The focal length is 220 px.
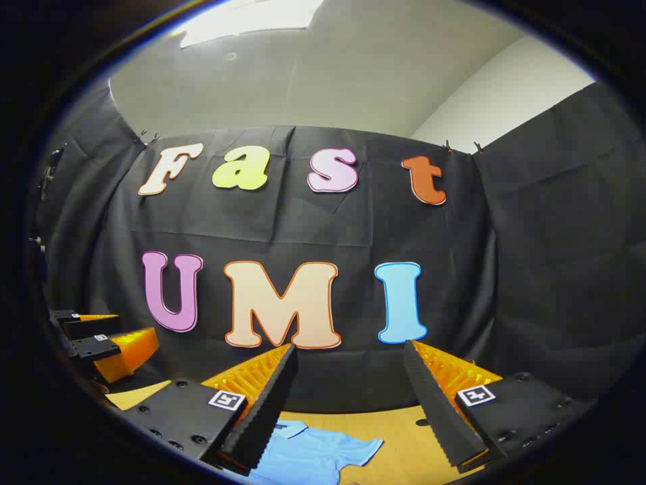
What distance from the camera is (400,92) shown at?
1749 mm

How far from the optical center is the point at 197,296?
580 millimetres

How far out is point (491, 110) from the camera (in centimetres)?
107.0

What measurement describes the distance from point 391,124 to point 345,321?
9.145 feet

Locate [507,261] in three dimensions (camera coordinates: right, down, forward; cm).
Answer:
(74.2, 8.5, 63.4)

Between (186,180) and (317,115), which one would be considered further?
(317,115)

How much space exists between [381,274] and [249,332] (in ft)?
1.517

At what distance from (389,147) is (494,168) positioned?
1.929ft

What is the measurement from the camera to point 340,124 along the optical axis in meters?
2.374

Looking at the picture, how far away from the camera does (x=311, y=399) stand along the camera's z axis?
519 mm

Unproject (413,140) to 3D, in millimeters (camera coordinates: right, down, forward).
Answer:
(472, -641, 976)

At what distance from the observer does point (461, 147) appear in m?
1.458

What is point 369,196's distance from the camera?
791 millimetres

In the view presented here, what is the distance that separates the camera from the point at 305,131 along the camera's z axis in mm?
936

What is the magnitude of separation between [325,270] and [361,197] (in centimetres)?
34.8

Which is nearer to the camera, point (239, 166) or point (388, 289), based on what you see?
point (388, 289)

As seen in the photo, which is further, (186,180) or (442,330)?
(186,180)

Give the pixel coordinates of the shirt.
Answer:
(313, 455)
